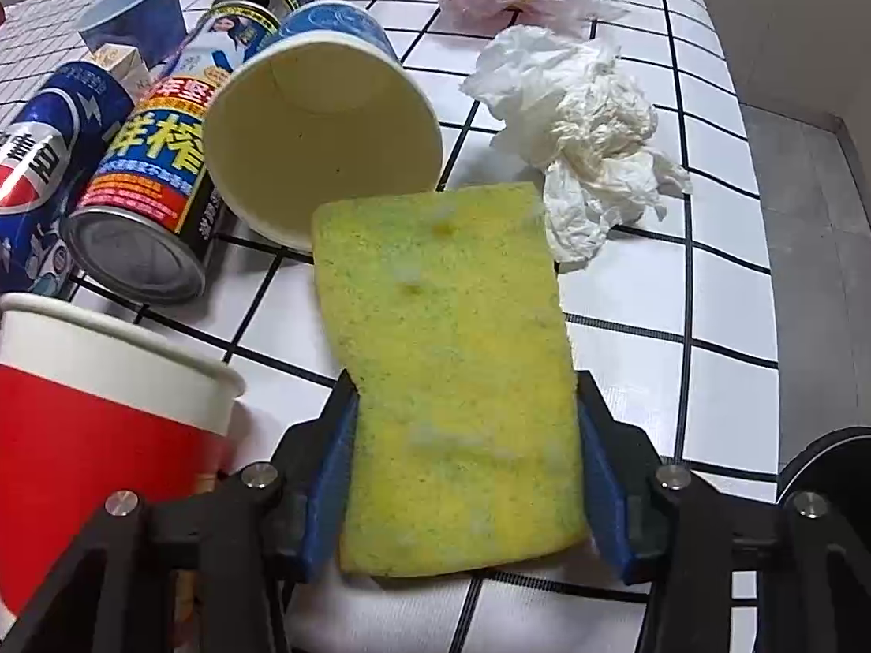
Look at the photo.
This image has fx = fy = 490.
Operator: I need the width of the yellow sponge at pixel (x=452, y=376).
[A] 108 millimeters [B] 51 millimeters [C] 227 millimeters
Robot: B
Operator: At what distance from the camera does the yellow sponge at pixel (x=452, y=376) appear?
[A] 110 millimeters [B] 183 millimeters [C] 66 millimeters [D] 304 millimeters
Robot: A
